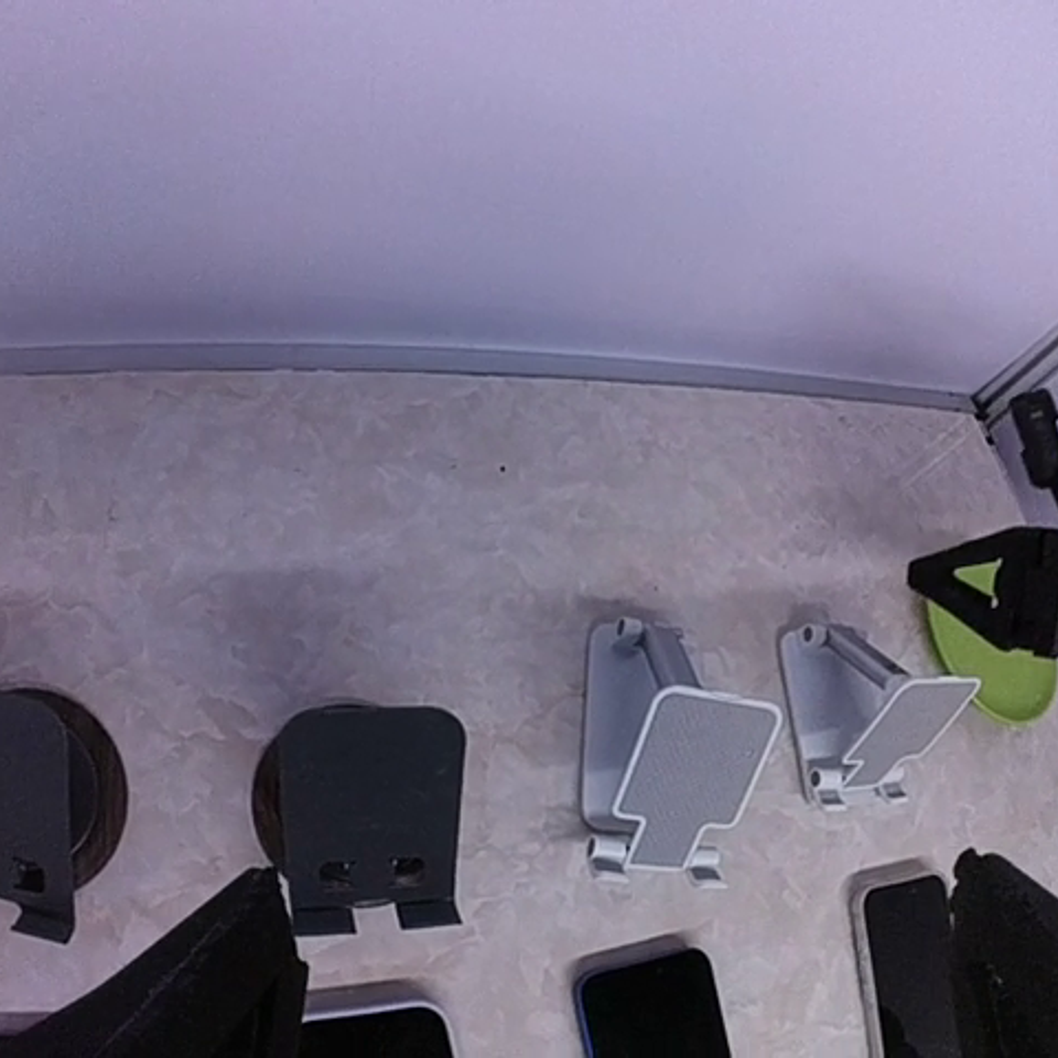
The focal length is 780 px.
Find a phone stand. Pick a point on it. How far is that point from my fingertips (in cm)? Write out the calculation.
Where the fingertips would meet: pixel (622, 915), depth ≈ 9.4 cm
Phone stand: pixel (671, 750), depth ≈ 32.8 cm
Forward = object depth − fingertip depth = 32.8 − 9.4 = 23.4 cm
Right of the fingertips ≈ 2.4 cm
Down from the fingertips ≈ 4.4 cm
Total distance = √(forward² + right² + down²) = √(23.4² + 2.4² + 4.4²) = 23.9 cm
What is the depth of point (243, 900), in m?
0.084
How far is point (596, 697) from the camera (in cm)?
39.6
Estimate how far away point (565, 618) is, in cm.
41.7
